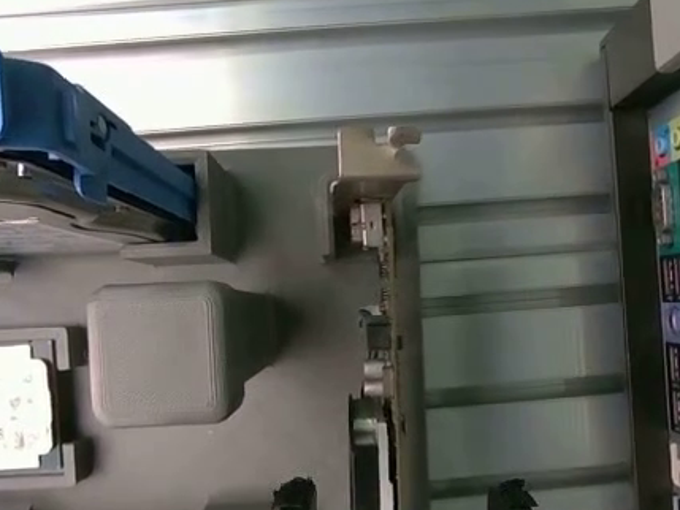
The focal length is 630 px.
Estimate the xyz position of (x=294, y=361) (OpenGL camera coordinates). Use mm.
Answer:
(-19, -45, -263)

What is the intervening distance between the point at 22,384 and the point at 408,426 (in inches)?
6.17

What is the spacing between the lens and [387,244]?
0.606ft

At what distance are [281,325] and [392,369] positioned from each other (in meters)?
0.091

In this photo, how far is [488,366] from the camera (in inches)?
10.43

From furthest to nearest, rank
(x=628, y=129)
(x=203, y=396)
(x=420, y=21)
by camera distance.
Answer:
1. (x=420, y=21)
2. (x=628, y=129)
3. (x=203, y=396)

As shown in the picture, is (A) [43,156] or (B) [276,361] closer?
(A) [43,156]

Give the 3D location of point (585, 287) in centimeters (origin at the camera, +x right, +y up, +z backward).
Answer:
(10.6, -1.4, -26.5)

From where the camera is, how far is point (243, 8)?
0.280 metres

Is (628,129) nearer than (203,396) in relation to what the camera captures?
No

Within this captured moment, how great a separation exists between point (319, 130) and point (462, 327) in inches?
4.12

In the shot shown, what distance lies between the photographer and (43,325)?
0.869 feet

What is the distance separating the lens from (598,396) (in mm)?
261

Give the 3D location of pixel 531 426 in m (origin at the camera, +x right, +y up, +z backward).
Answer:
(0.083, -0.075, -0.262)

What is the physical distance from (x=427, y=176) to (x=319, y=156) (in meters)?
0.047

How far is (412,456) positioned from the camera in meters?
0.259

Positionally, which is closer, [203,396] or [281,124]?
[203,396]

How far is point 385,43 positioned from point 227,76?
7.0 centimetres

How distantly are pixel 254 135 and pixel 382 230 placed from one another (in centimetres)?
11.1

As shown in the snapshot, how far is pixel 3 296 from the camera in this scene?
266 mm

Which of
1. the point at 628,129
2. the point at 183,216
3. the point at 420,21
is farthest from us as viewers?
the point at 420,21

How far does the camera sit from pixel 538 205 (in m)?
0.269

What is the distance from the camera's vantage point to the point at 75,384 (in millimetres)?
262
